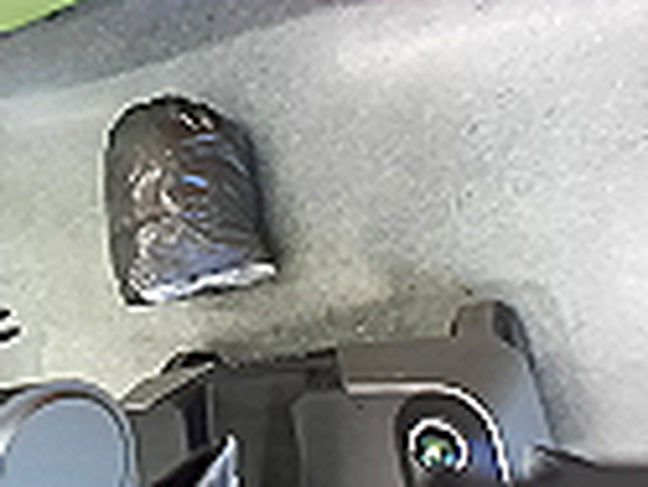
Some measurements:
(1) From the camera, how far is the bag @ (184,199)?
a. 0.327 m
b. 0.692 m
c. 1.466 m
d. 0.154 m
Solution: b. 0.692 m
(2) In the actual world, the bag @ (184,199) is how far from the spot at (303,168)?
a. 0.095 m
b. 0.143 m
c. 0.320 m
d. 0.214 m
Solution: d. 0.214 m
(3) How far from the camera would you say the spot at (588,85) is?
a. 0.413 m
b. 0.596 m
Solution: b. 0.596 m
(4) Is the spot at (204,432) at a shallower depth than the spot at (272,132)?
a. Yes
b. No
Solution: a. Yes
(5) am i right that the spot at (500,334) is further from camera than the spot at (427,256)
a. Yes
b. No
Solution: b. No
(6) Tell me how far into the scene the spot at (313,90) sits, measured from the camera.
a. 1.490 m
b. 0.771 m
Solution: b. 0.771 m
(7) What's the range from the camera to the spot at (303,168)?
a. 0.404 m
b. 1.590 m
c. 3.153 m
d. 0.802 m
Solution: d. 0.802 m
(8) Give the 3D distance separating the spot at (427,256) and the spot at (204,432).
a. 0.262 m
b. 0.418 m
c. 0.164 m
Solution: b. 0.418 m
